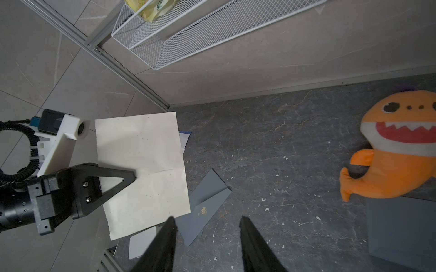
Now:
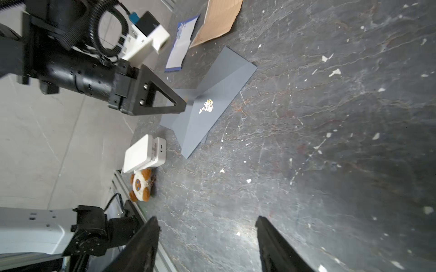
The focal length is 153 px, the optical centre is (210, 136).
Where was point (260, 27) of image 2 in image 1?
[231, 165]
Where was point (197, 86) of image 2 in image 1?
[192, 189]
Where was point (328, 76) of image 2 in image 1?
[264, 210]
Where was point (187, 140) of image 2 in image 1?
[187, 232]
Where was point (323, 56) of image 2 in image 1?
[261, 198]
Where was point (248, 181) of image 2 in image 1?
[232, 267]
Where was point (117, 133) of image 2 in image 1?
hidden
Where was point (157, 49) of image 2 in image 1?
moved
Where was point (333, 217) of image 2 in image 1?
out of view
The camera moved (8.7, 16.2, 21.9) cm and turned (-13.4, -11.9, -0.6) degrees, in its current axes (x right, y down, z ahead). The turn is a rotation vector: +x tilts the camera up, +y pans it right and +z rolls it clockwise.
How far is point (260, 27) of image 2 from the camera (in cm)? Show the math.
Match in image 1: (231, 165)
Lens distortion: small, but non-square pixels can throw off triangulation
Depth ≈ 28.1 cm
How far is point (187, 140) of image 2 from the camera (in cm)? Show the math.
Match in image 1: (187, 232)
Lens distortion: small, but non-square pixels can throw off triangulation
Depth ≈ 34.7 cm
